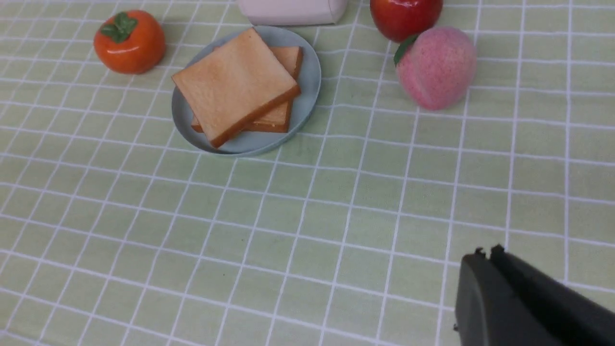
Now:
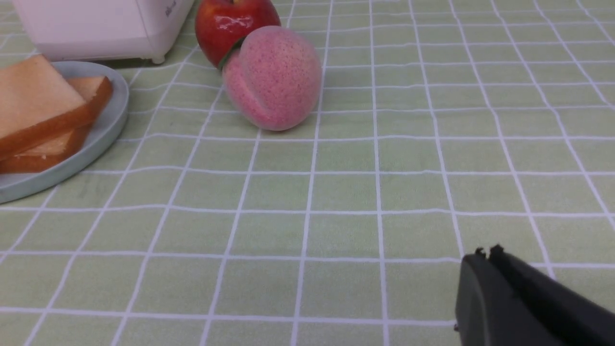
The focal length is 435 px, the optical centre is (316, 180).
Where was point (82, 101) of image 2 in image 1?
[293, 80]
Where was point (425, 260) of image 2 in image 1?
[538, 233]
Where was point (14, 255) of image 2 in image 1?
[269, 196]
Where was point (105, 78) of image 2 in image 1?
[299, 48]
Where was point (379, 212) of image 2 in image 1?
[510, 190]
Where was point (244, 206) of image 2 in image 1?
[409, 174]
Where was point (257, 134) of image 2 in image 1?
[417, 108]
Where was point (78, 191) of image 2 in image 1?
[297, 150]
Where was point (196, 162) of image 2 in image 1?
[373, 133]
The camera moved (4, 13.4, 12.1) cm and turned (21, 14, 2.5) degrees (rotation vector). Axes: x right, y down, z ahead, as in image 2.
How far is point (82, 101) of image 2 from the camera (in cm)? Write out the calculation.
In image 1: (293, 80)
Lens distortion: small
Without the rotation = (293, 80) rotated by (-21, -14, -2.5) degrees = (182, 245)
Shift in y = 245 - 101 = 144 px
Pixels from centre = 245 - 180 = 65 px
Depth = (focal length * move down - pixels from centre * move ahead) / shift = (435 * 13.4 - 65 * 12.1) / 144 = (5829 - 786.5) / 144 = 5042.5 / 144 = 35.0 cm
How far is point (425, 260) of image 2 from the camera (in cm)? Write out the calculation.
In image 1: (538, 233)
Lens distortion: small
Without the rotation = (538, 233) rotated by (-21, -14, -2.5) degrees = (438, 389)
Shift in y = 389 - 260 = 129 px
Pixels from centre = 389 - 180 = 209 px
Depth = (focal length * move down - pixels from centre * move ahead) / shift = (435 * 13.4 - 209 * 12.1) / 129 = (5829 - 2528.9) / 129 = 3300.1 / 129 = 25.6 cm
